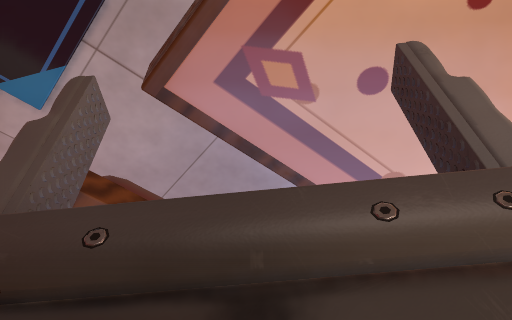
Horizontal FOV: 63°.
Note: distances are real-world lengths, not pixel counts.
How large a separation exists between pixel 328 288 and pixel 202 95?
0.520 m

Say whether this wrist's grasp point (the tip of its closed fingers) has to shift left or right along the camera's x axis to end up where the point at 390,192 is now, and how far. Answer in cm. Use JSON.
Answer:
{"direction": "right", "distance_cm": 2.8}

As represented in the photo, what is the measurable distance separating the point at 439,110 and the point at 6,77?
154.0cm

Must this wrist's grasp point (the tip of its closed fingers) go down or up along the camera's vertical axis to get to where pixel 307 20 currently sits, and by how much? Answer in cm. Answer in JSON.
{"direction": "up", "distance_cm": 13.8}

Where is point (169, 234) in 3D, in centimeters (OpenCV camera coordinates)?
(-1.5, 1.3, 7.3)

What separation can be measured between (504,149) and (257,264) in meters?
0.070

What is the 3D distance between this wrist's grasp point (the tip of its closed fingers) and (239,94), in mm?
407

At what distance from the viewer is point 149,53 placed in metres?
1.347

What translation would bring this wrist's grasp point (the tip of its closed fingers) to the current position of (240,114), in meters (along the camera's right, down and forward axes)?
(-0.018, -0.033, 0.422)

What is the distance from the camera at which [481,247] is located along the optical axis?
6.4 centimetres

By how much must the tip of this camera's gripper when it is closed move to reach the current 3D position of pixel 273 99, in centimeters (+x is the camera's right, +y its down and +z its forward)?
(2.7, -5.2, 40.9)

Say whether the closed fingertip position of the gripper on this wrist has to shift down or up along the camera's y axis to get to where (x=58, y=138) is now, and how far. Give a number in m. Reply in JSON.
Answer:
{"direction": "down", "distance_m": 0.023}

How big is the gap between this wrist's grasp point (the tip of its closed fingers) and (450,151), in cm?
7.8

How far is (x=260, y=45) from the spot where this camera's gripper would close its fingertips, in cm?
37.8

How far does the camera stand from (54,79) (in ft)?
4.522

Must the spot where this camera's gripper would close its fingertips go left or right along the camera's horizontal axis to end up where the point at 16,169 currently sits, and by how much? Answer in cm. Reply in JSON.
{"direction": "left", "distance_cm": 6.1}

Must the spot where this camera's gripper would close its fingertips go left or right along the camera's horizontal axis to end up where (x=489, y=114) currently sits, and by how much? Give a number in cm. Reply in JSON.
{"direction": "right", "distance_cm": 6.6}

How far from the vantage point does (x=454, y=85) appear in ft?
0.408

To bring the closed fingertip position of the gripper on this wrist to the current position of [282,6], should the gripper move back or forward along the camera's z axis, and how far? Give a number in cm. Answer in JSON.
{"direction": "forward", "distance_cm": 33.2}

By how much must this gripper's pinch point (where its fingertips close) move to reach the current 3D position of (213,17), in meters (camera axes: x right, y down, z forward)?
(-0.047, -0.139, 0.338)
